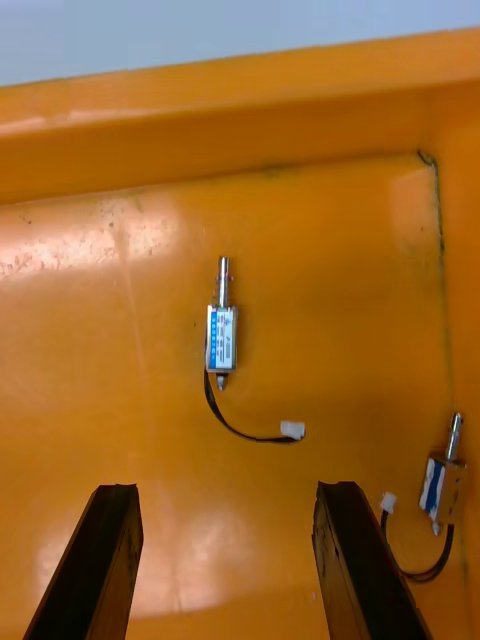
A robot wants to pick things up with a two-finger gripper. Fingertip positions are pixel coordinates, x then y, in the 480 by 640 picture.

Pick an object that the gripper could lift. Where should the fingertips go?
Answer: [[184, 313], [259, 313]]

